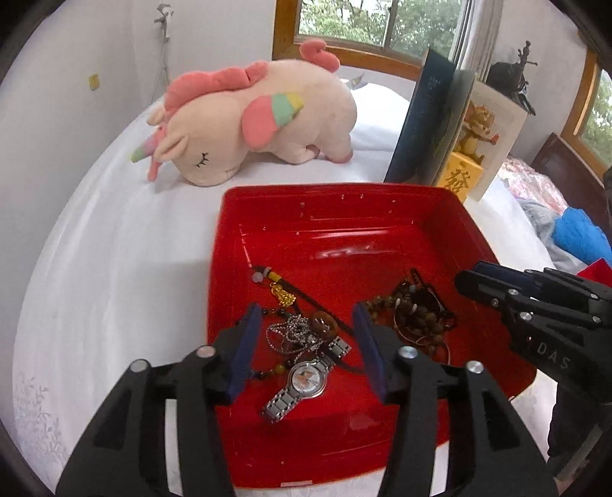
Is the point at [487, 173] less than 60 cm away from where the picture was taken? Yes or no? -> yes
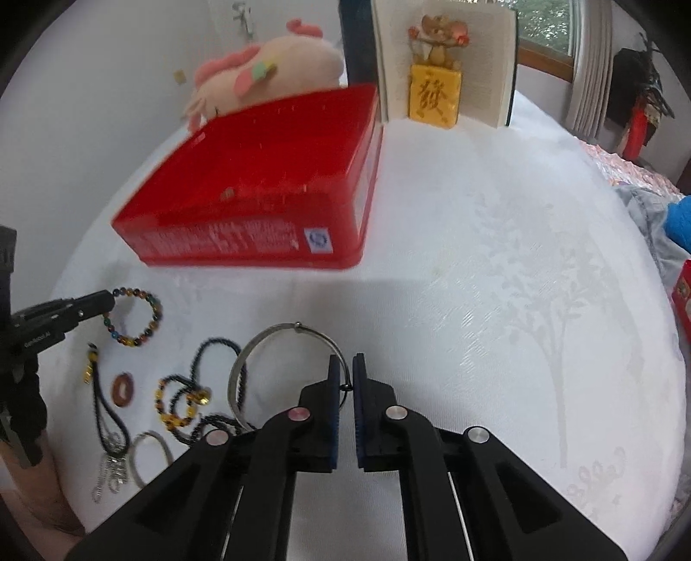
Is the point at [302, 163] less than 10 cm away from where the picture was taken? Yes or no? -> no
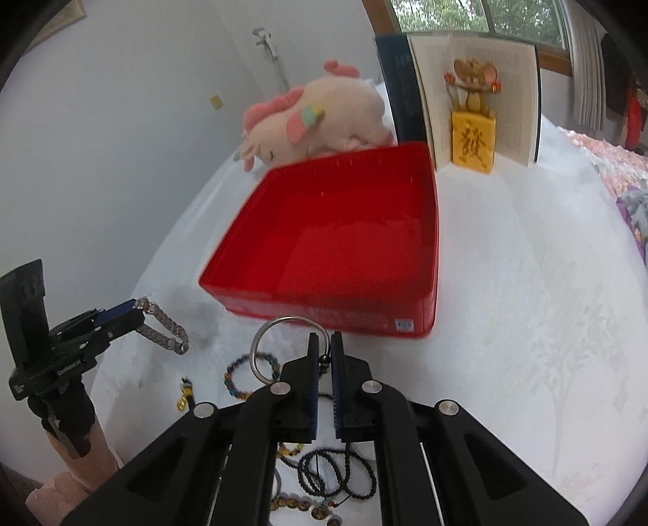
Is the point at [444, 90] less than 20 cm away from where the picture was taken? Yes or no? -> no
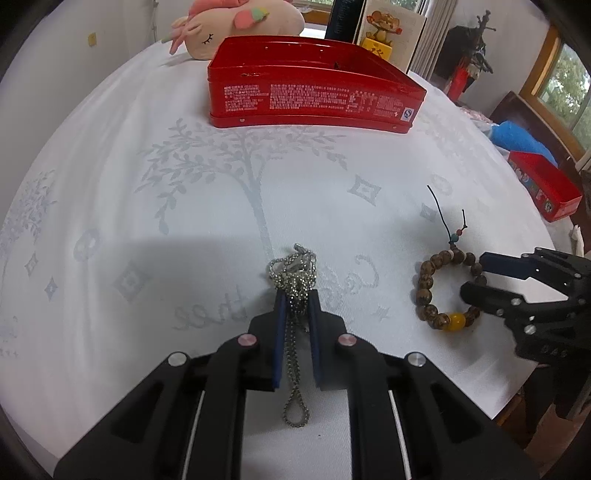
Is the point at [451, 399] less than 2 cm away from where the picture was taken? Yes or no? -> no
